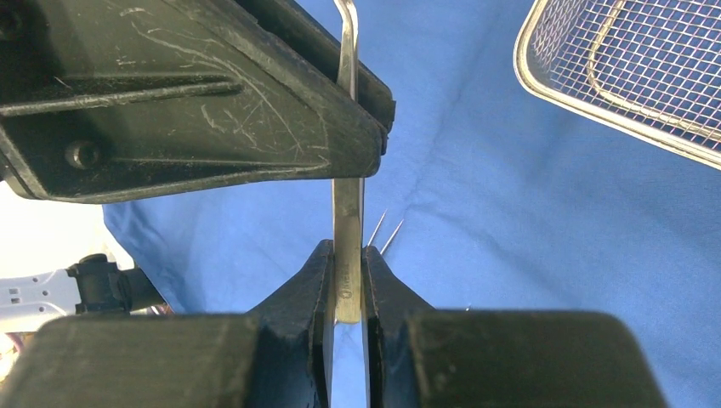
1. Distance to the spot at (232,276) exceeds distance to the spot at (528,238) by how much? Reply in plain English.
The depth gap between the spot at (528,238) and the farther spot at (232,276) is 21.6 cm.
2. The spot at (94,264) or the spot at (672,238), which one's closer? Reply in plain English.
Checking the spot at (672,238) against the spot at (94,264), the one with less depth is the spot at (672,238).
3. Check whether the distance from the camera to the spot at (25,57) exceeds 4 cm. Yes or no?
yes
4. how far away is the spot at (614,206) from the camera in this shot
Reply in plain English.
From the lens, the spot at (614,206) is about 22.7 cm away.
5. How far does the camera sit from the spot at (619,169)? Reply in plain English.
The z-distance from the camera to the spot at (619,169) is 22.5 cm.
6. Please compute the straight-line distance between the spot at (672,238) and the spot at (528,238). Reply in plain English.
The segment joining the spot at (672,238) and the spot at (528,238) has a length of 7.8 cm.
